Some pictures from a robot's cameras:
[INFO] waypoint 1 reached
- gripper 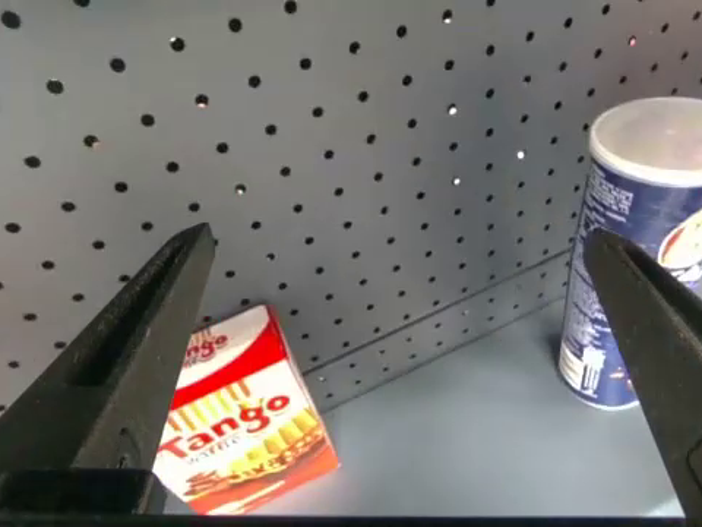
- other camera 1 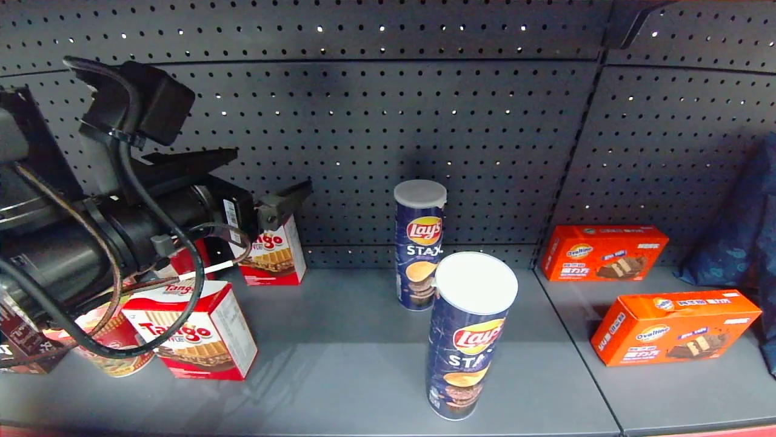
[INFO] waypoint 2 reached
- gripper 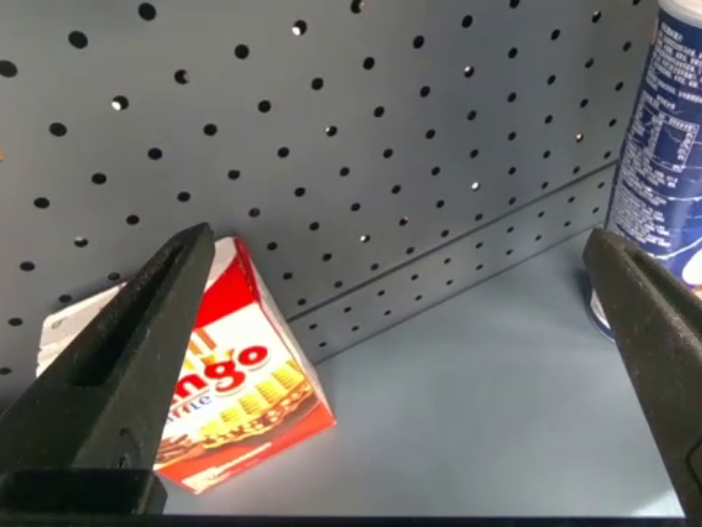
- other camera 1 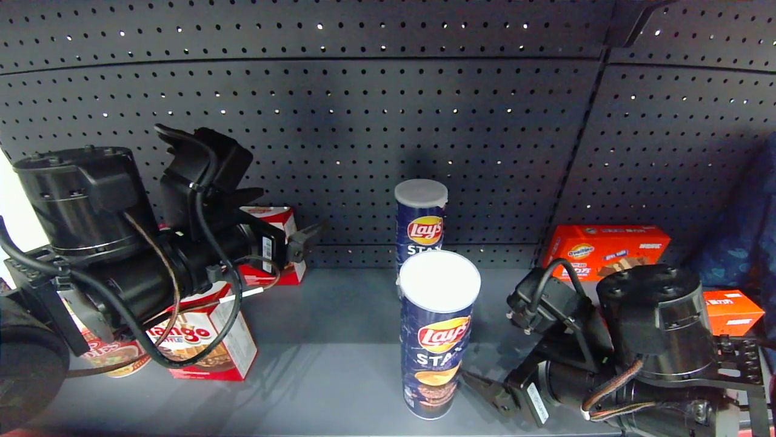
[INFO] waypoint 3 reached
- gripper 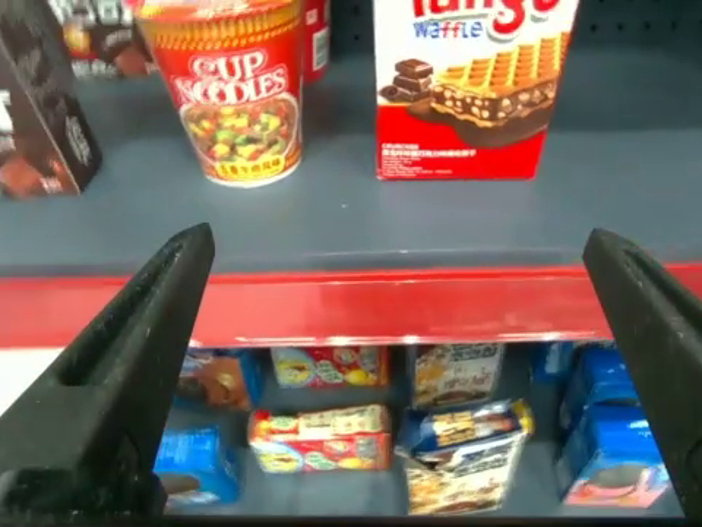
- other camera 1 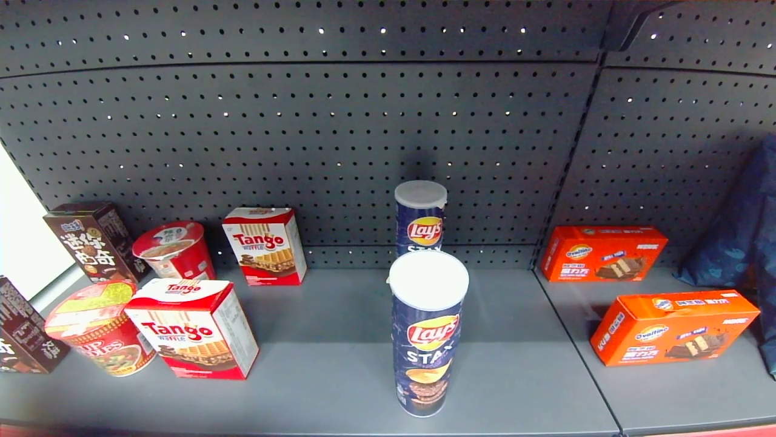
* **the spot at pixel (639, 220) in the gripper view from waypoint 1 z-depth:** 22.4 cm
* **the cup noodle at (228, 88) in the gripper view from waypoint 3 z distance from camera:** 24.6 cm
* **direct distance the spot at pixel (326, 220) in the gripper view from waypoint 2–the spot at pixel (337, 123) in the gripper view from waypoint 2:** 5.4 cm
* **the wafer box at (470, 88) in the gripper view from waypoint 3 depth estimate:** 25.0 cm
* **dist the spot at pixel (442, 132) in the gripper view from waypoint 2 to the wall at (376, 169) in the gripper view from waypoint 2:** 3.8 cm
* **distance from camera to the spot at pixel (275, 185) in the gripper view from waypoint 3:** 28.7 cm
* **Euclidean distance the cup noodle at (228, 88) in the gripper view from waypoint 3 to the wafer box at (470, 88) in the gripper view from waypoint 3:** 12.5 cm
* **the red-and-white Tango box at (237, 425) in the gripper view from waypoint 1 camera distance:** 27.5 cm
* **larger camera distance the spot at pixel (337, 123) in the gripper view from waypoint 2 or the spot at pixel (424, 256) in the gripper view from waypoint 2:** the spot at pixel (424, 256) in the gripper view from waypoint 2
